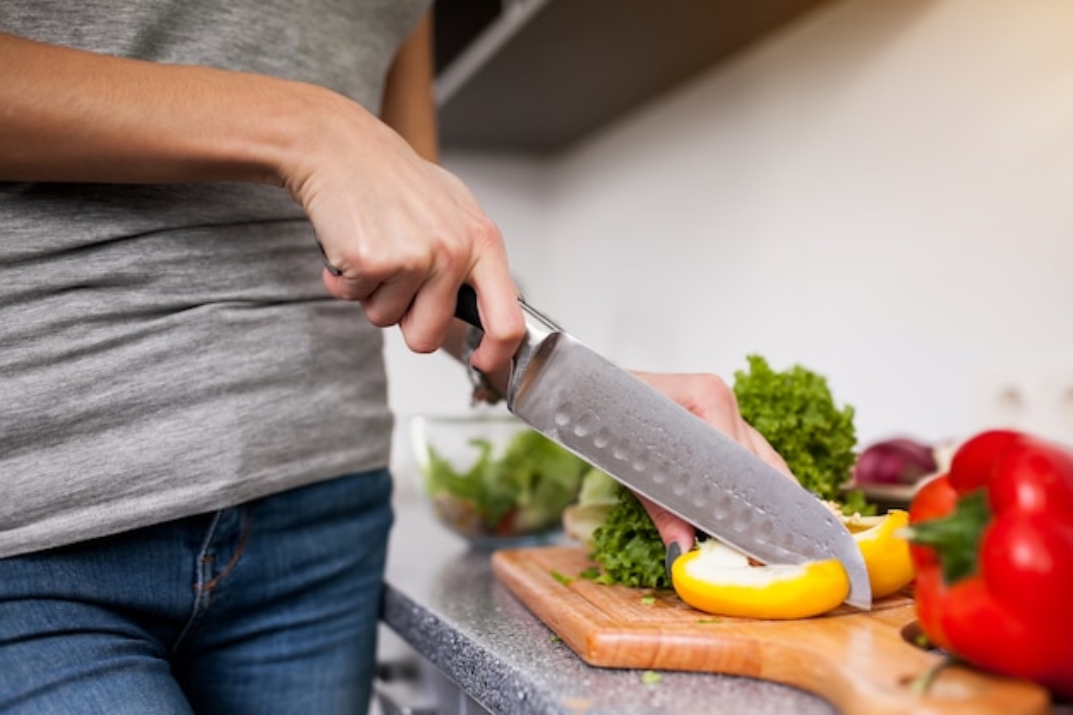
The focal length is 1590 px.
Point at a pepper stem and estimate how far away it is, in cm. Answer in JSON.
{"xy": [957, 535], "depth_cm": 65.7}
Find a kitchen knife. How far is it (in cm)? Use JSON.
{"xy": [669, 453], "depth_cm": 79.7}
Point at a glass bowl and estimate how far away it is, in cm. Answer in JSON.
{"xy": [494, 477], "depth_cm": 121.4}
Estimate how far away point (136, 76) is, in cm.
75.5
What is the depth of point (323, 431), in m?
0.899
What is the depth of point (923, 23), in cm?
124.2
